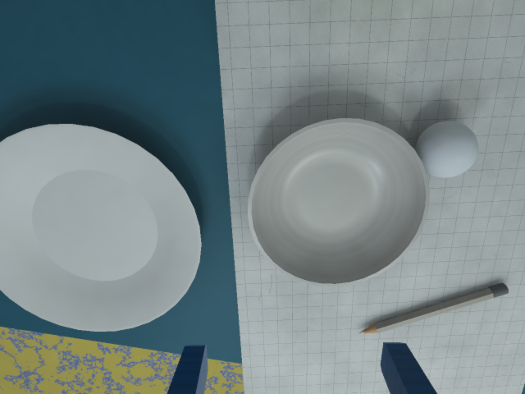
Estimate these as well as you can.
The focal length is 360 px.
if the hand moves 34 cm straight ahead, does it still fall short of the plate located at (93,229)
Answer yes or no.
No.
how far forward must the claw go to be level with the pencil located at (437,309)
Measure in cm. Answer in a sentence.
In the pointing direction, the distance still to close between the jaws and the pencil located at (437,309) is 18.7 cm.
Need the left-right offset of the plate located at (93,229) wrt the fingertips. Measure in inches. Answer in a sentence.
Measured sideways from the fingers, the position of the plate located at (93,229) is 6.2 in left.
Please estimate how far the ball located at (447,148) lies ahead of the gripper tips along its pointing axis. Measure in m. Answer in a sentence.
Depth-wise, along the approach, the ball located at (447,148) lies in front of the fingers by 0.155 m.
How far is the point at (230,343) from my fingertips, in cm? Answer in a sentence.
The distance from the fingertips to the point at (230,343) is 26.5 cm.
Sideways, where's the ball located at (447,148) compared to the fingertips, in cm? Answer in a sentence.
To line the gripper up with the ball located at (447,148), it needs to move 12.1 cm right.
